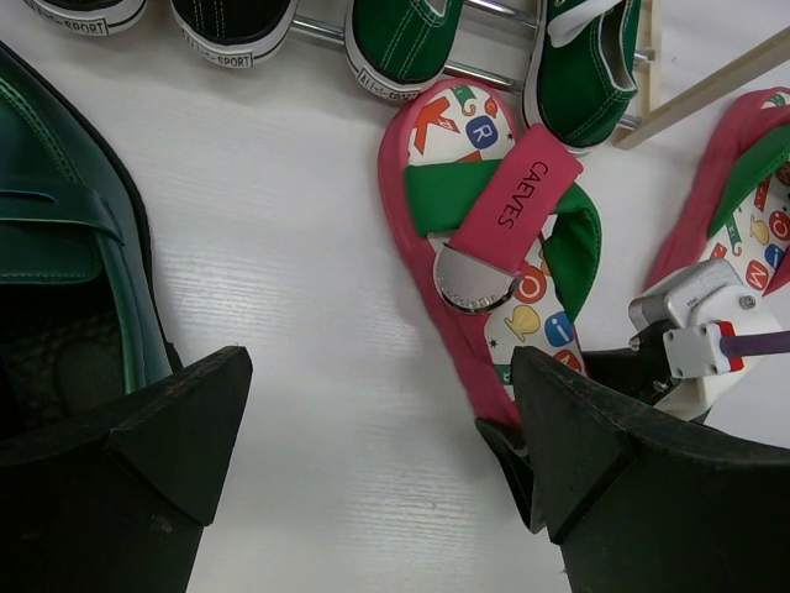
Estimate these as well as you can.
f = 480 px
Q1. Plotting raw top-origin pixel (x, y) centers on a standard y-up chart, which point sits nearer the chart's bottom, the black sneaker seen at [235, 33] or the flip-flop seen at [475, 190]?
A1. the black sneaker

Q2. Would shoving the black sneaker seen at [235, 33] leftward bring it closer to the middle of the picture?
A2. no

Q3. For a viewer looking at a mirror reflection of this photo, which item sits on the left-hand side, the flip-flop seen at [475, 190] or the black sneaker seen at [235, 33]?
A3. the flip-flop

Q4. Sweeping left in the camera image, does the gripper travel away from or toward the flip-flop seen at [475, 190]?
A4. away from

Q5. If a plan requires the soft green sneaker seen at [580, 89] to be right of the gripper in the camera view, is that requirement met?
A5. yes

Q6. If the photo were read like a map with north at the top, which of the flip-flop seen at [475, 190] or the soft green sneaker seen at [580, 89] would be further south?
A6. the flip-flop

